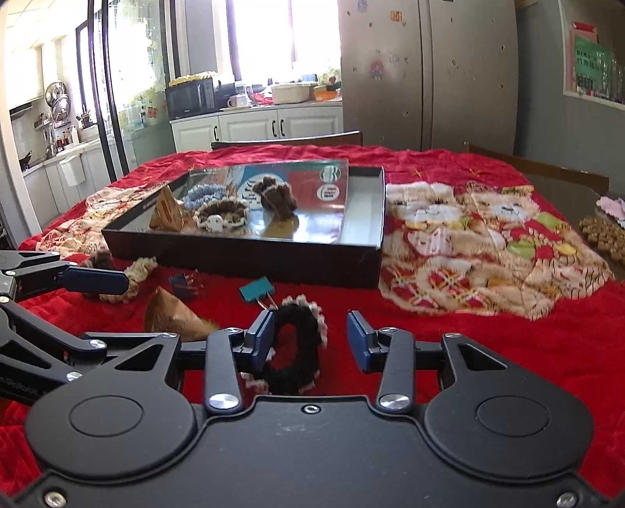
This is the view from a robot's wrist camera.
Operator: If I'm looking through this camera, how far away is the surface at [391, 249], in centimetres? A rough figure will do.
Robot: About 28 centimeters
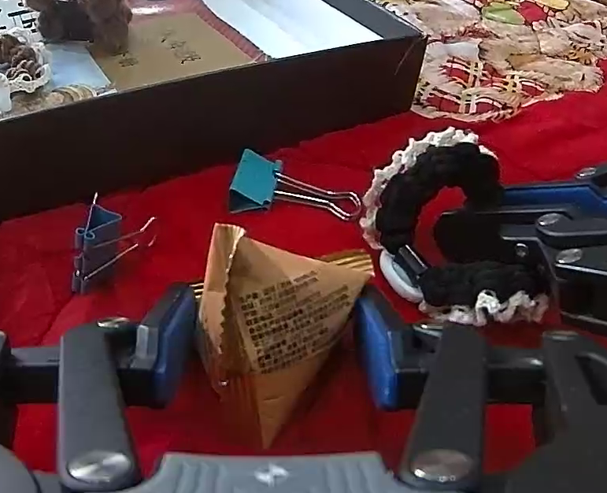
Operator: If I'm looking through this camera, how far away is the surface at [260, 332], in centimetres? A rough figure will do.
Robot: About 13 centimeters
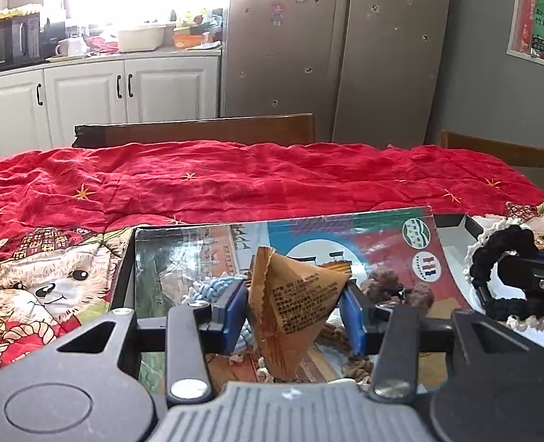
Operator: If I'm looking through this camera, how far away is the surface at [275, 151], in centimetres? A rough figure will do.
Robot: About 49 centimeters
